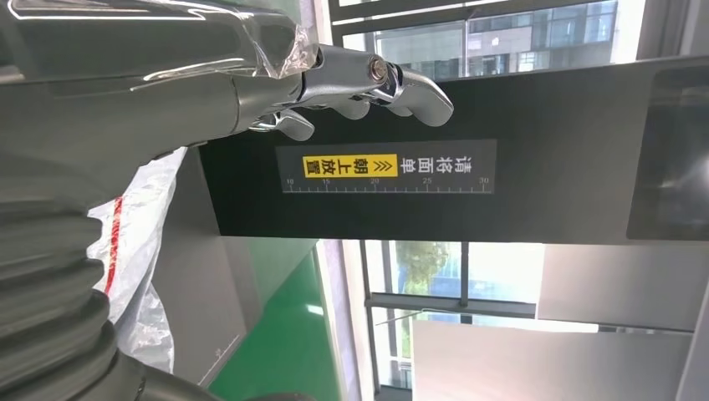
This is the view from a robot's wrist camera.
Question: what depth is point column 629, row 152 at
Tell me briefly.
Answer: From the lens, point column 629, row 152 is about 28cm away.

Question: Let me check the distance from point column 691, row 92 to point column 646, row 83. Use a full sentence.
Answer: Point column 646, row 83 lies at a distance from point column 691, row 92 of about 3cm.

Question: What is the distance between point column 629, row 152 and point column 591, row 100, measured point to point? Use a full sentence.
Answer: The segment joining point column 629, row 152 and point column 591, row 100 has a length of 5cm.

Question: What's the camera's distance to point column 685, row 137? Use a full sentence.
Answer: The distance from the camera to point column 685, row 137 comes out to 27cm.

